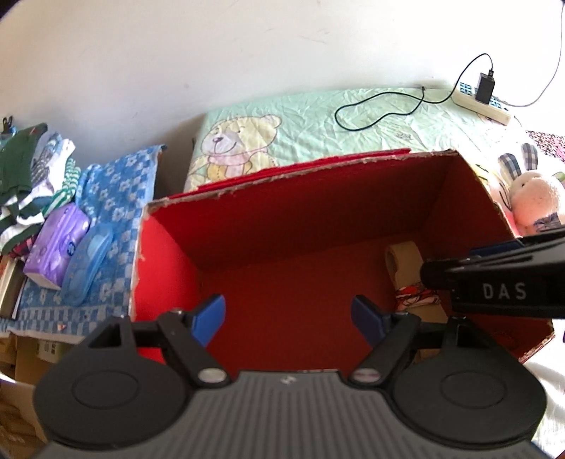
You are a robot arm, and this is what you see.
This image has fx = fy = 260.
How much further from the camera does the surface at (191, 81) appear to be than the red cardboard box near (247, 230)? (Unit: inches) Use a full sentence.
The camera's distance to the surface at (191, 81) is greater than its distance to the red cardboard box near (247, 230) by 8.8 inches.
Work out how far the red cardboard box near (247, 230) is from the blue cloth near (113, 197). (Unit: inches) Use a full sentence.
From the red cardboard box near (247, 230) to the blue cloth near (113, 197) it is 14.8 inches.
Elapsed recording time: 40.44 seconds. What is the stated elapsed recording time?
40.44 seconds
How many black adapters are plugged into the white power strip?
One adapter
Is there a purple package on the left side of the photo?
Yes, there is.
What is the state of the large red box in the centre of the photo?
The large red box is open.
